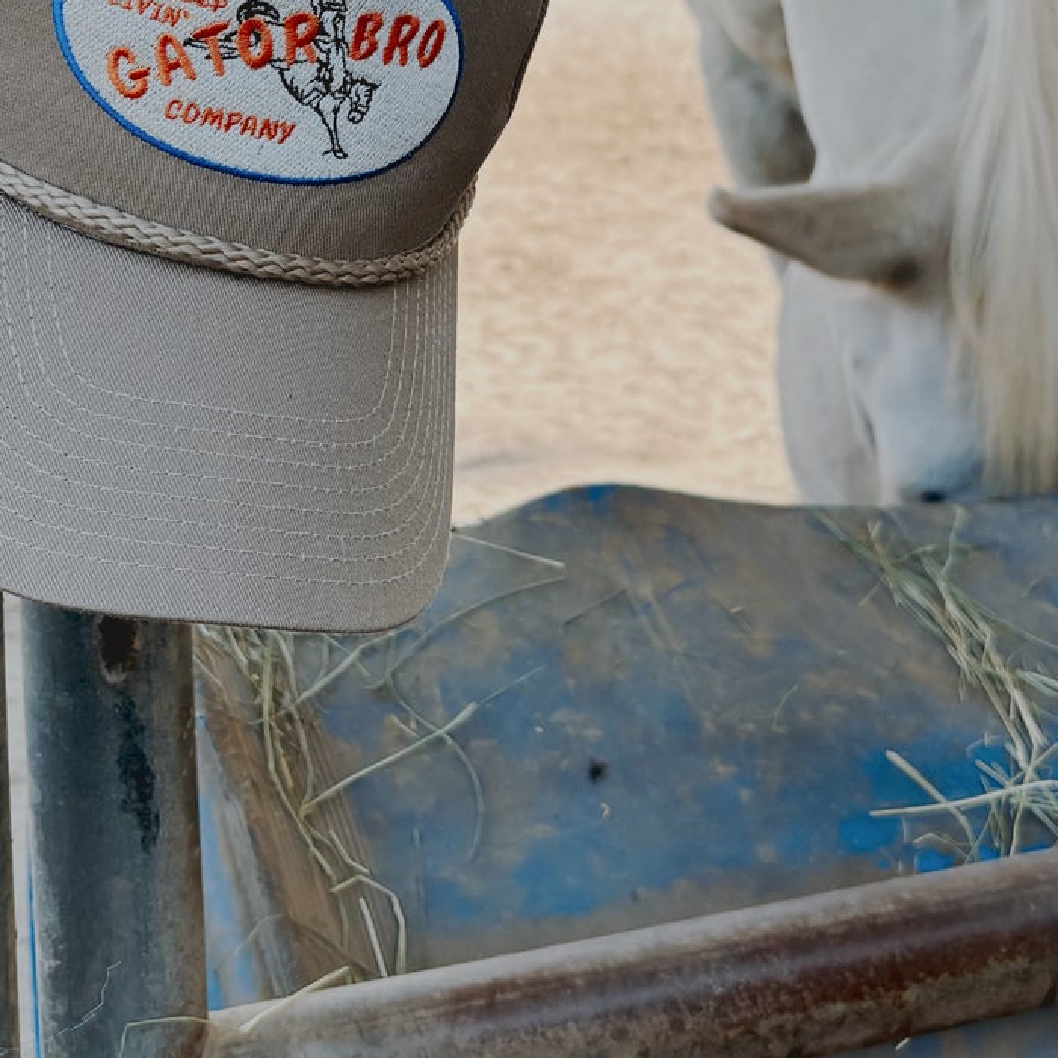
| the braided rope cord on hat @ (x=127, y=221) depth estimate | 78.0cm |
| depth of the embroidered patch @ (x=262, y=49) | 77.3cm |
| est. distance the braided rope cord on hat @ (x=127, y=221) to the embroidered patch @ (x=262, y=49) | 5.7cm |
